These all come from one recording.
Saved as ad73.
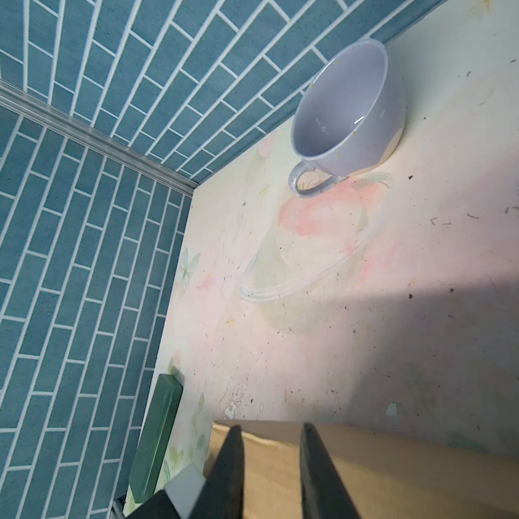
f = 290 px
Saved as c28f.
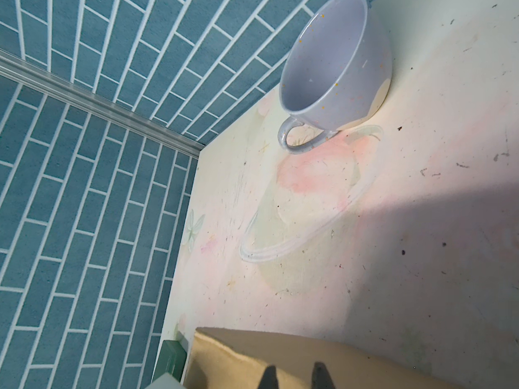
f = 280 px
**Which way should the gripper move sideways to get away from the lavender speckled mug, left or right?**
Left.

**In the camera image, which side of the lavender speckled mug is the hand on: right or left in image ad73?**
Left.

